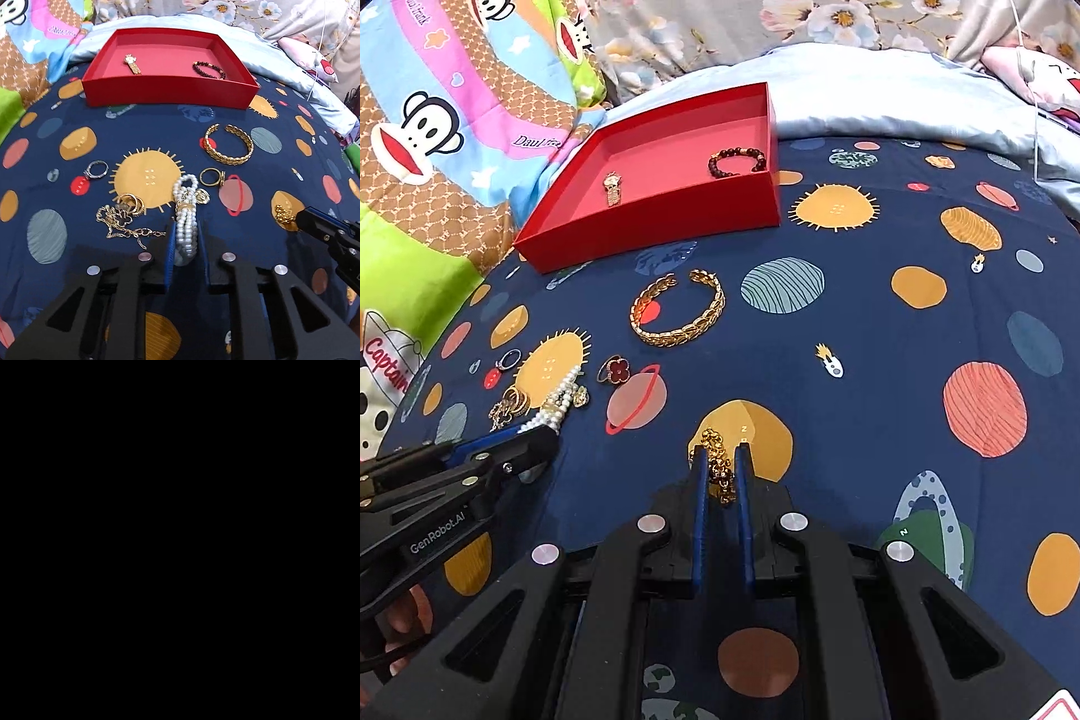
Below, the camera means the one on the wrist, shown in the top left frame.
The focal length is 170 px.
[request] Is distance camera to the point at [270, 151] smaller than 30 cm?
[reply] yes
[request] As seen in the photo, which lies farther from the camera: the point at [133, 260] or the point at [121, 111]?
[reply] the point at [121, 111]
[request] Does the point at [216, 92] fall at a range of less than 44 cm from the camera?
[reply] yes
